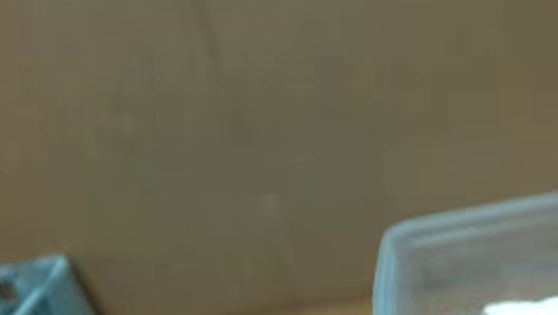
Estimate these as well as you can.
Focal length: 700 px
Question: How far away does pixel (76, 184) sit from the point where this was shot?
Answer: The camera is 66.9cm from pixel (76, 184).

Question: Find the depth of pixel (22, 311).
Answer: Maybe 61.2cm.

Question: Compute the depth of pixel (535, 29) in camera coordinates.
Answer: Roughly 54.4cm from the viewpoint.

